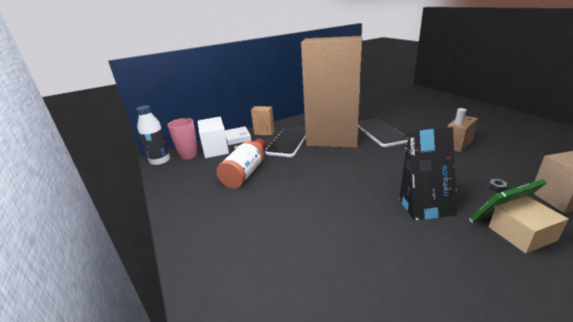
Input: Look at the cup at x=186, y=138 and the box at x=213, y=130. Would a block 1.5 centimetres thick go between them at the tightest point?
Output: no
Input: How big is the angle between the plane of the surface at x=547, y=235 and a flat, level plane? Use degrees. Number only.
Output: 90
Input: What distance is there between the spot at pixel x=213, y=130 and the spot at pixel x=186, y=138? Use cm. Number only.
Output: 6.7
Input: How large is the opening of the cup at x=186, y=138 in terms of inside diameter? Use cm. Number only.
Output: 5.7
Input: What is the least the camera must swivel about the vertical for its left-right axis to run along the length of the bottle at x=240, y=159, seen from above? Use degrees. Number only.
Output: 69
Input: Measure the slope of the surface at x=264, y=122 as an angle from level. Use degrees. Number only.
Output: 90
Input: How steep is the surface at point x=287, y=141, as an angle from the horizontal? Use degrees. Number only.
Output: 0
